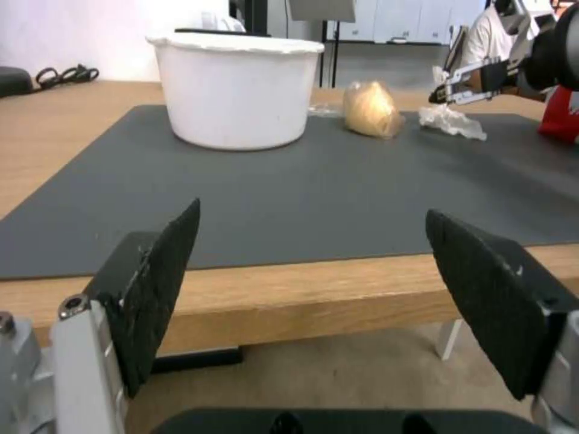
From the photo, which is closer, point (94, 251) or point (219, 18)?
point (94, 251)

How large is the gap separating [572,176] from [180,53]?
1.559 ft

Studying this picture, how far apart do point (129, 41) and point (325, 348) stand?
3.328ft

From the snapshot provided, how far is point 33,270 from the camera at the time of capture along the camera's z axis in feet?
0.64

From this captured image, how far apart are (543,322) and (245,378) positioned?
1.11 metres

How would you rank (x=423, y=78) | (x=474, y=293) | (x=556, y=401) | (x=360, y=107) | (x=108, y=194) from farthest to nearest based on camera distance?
(x=423, y=78), (x=360, y=107), (x=108, y=194), (x=474, y=293), (x=556, y=401)

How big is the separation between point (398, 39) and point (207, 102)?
9.629 ft

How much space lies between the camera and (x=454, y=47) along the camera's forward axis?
2.07 meters

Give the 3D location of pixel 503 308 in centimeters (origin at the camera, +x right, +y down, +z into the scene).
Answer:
(6.3, 2.0, 8.5)

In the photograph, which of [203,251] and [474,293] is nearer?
[474,293]

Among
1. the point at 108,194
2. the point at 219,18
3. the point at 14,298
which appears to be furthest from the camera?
the point at 219,18

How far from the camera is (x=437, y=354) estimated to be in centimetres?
119.3

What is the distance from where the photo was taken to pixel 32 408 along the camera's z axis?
0.231 feet

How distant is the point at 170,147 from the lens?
369mm

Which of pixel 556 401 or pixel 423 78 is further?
pixel 423 78

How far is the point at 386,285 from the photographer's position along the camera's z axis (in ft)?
0.66

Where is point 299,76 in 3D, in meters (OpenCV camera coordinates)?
(0.014, -0.131, 0.359)

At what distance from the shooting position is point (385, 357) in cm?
117.2

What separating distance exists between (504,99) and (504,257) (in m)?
0.91

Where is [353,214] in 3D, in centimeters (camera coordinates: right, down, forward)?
(5.9, -0.3, 26.6)

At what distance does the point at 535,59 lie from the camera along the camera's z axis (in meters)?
0.34

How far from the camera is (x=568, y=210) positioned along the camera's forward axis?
0.946 ft

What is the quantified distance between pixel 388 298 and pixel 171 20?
0.73 meters
